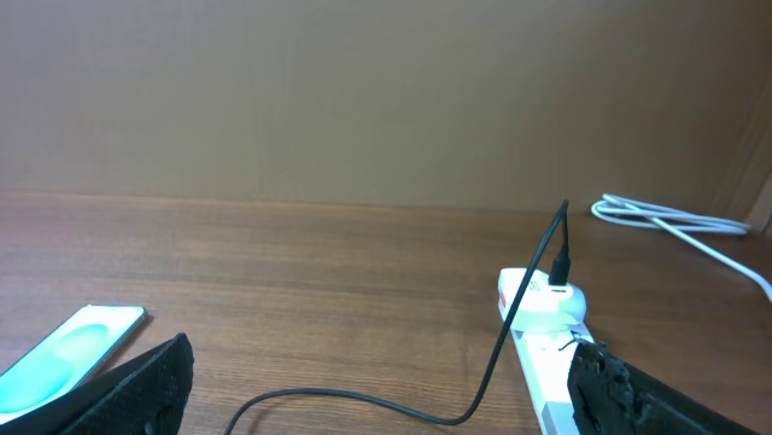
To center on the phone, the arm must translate left.
